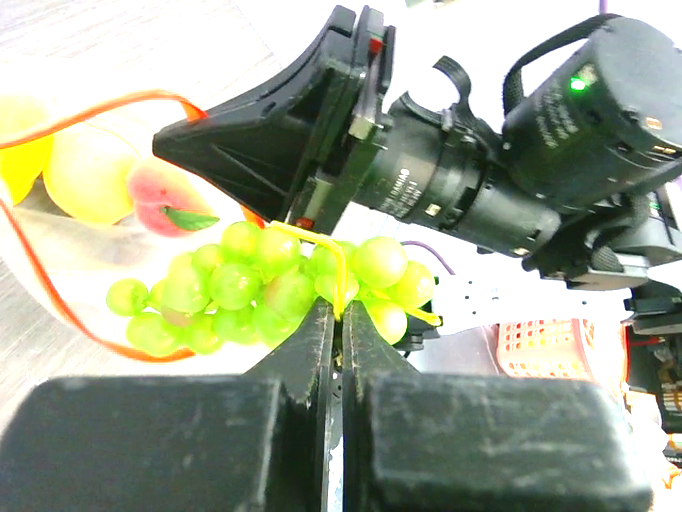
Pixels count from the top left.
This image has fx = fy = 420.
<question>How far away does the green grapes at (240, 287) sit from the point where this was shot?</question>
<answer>The green grapes at (240, 287) is at a depth of 16.2 cm.</answer>
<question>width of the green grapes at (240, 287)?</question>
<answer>The breadth of the green grapes at (240, 287) is about 2.2 cm.</answer>
